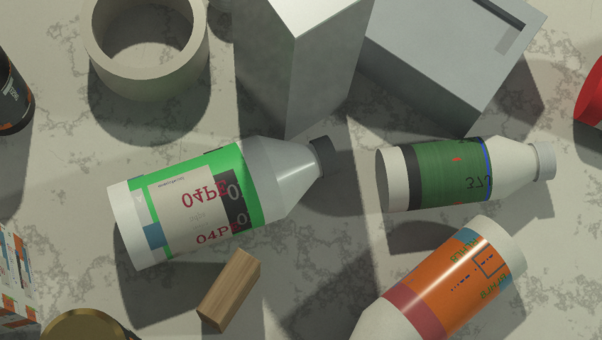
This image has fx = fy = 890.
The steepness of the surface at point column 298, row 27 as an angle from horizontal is 0 degrees.
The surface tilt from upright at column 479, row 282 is 67 degrees.
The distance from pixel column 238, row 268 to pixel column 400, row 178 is 13.6 cm.
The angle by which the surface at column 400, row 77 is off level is 90 degrees.
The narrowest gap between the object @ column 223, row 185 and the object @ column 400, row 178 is 3.1 cm.
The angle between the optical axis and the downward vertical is 16 degrees.
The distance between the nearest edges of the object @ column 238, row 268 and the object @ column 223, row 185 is 1.5 cm.
